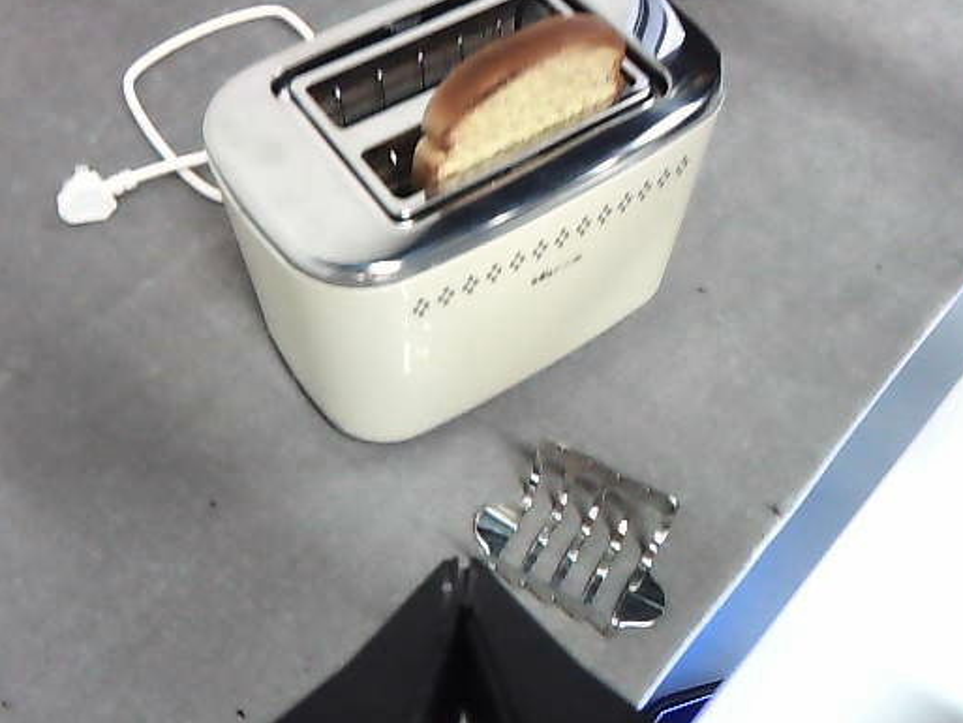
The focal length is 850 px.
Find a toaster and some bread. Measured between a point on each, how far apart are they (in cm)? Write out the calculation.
Toaster: at (412, 301), depth ≈ 38.3 cm
Bread: at (552, 74), depth ≈ 38.2 cm
Offset across the image ≈ 11.9 cm
Depth offset = 38.3 - 38.2 = 0.1 cm
Distance = √(offset across the image² + depth offset²) = √(11.9² + 0.1²) = 11.9 cm
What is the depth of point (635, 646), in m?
0.465
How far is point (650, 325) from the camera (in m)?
0.565
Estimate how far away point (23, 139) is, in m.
0.642
